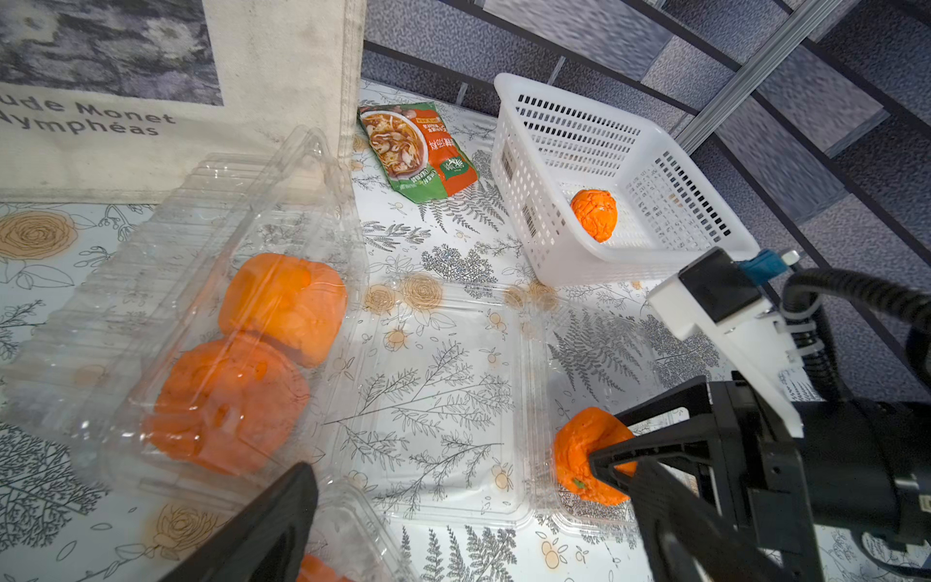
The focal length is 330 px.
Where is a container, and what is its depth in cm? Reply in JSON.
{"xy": [428, 423], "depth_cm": 25.0}
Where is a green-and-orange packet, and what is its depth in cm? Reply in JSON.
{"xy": [425, 162], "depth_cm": 39.8}
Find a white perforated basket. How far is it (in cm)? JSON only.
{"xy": [570, 144], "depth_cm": 48.7}
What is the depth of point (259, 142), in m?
0.265
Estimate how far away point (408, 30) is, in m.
0.453
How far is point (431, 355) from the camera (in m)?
0.281
